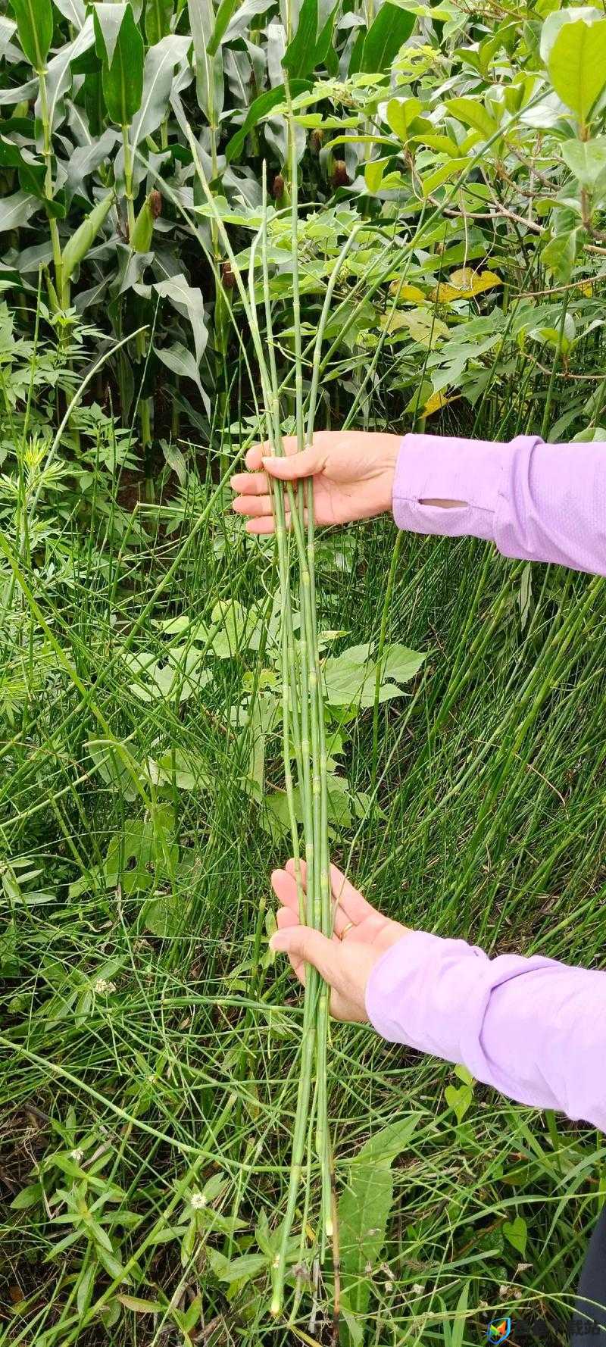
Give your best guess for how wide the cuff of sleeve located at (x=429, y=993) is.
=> approx. 0.10 m
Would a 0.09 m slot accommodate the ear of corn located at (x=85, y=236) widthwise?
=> yes
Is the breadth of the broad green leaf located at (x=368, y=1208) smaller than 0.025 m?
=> no
